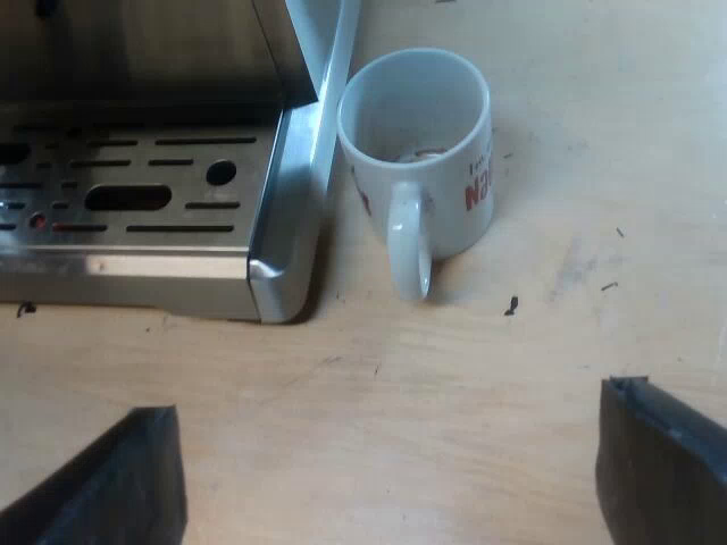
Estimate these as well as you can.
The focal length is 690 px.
Can you tell if the drip tray at (136, 233) is more than 200 mm away from the camera? Write 1 for yes and 0 for no. -> 1
Judging from the image, how far is the point at (287, 53) from the drip tray at (136, 233)? In mm, please. -> 136 mm
How far is the point at (234, 383) from where the picture was taken? In mm, please. -> 410 mm
What's the length of the vector from the point at (77, 231) to the point at (515, 295)? In mm, please. -> 260 mm
What's the depth to the point at (287, 53)? In mm, please. -> 406 mm
